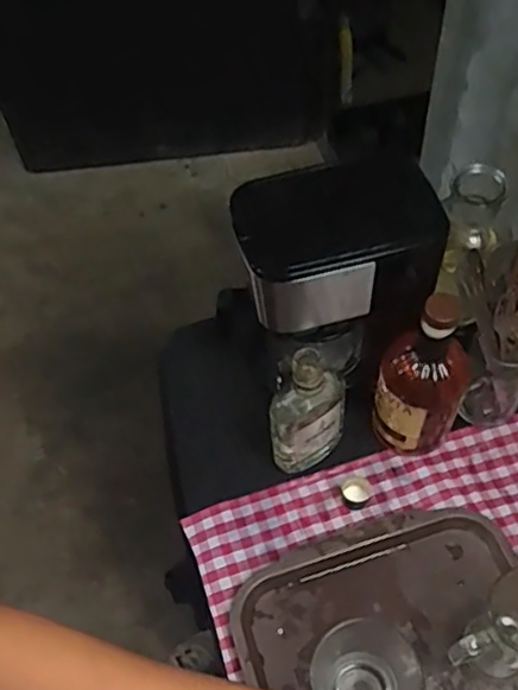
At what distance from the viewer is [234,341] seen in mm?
953

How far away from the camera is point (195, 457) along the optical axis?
1.072 m

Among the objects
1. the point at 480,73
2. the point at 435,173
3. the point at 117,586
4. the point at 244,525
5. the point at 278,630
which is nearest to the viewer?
the point at 278,630

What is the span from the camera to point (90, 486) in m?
1.608

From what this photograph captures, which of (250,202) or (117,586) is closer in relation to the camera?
(250,202)

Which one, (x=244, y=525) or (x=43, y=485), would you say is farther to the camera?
(x=43, y=485)

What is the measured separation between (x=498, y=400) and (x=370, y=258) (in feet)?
0.883

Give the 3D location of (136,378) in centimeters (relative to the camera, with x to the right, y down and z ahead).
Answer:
(-31.3, 8.9, 182.6)

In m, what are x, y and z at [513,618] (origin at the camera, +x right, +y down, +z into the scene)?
(0.243, 0.261, 0.635)

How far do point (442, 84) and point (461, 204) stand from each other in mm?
366

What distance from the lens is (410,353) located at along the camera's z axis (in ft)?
2.366

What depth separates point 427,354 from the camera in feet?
2.333

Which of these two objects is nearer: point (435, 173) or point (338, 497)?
point (338, 497)

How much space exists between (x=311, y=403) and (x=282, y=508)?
0.470ft

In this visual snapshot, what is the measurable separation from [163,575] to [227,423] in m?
0.605

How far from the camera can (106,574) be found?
59.44 inches

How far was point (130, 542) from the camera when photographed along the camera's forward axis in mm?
1527

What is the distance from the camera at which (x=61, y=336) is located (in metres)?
1.962

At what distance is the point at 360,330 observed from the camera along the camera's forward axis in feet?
2.619

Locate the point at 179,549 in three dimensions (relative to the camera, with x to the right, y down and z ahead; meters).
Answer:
(-0.171, 0.444, 1.502)

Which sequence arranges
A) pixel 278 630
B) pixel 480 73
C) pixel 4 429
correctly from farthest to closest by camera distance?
pixel 4 429, pixel 480 73, pixel 278 630

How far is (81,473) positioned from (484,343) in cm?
111.3

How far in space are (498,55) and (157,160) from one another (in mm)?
1649
